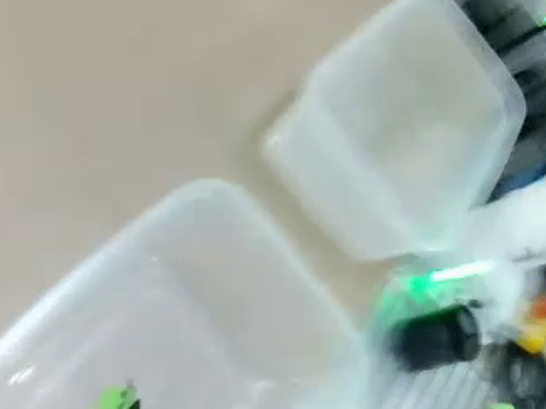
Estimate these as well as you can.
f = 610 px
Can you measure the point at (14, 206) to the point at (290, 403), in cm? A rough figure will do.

Roughly 29 centimetres in a straight line.

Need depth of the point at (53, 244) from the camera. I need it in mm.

Roughly 451 millimetres from the viewpoint.

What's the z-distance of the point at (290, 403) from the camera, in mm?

Roughly 522 millimetres.

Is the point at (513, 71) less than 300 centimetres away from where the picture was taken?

Yes.

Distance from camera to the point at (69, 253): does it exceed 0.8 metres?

No.

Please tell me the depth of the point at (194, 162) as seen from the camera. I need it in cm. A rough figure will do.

Maybe 56 centimetres.

